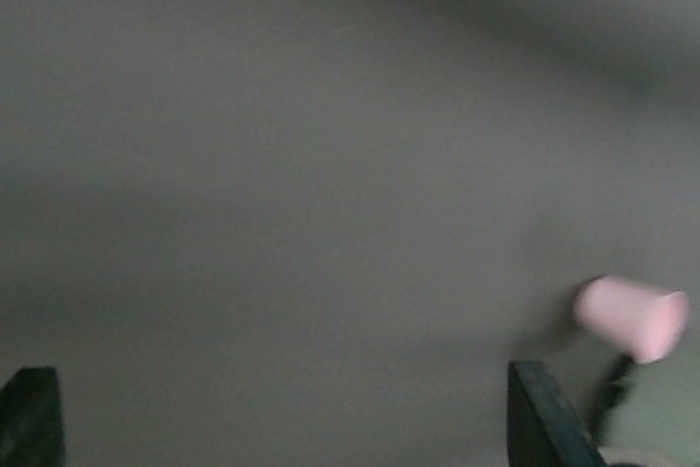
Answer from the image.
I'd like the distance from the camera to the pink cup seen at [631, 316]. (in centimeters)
Approx. 81.1 cm.
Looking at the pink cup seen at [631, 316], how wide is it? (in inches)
Approx. 3.0 in.
